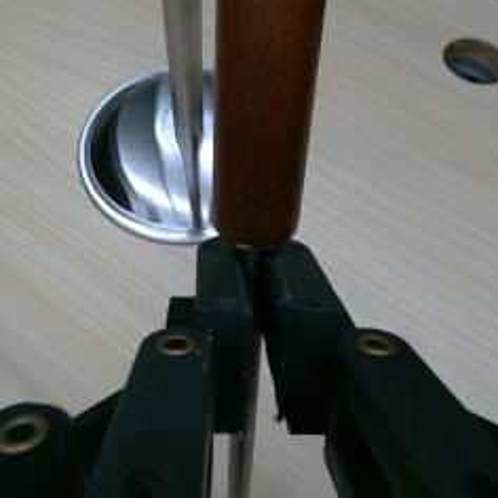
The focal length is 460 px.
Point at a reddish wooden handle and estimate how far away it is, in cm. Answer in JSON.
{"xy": [269, 20], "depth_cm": 7.3}
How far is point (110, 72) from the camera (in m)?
0.34
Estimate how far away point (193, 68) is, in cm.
25.0
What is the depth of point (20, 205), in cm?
28.9
